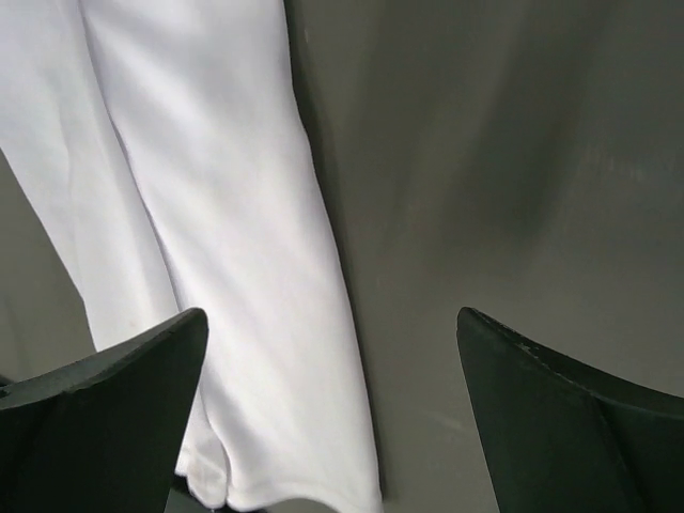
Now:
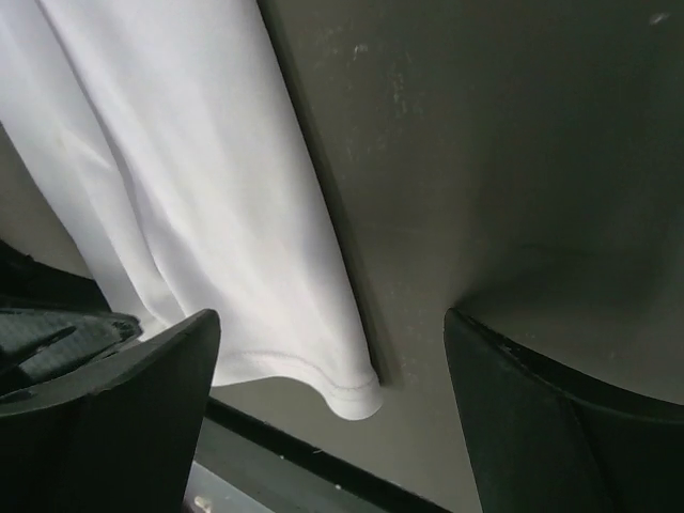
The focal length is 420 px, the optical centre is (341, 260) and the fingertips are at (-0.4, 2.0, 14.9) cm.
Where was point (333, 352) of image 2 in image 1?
[355, 482]
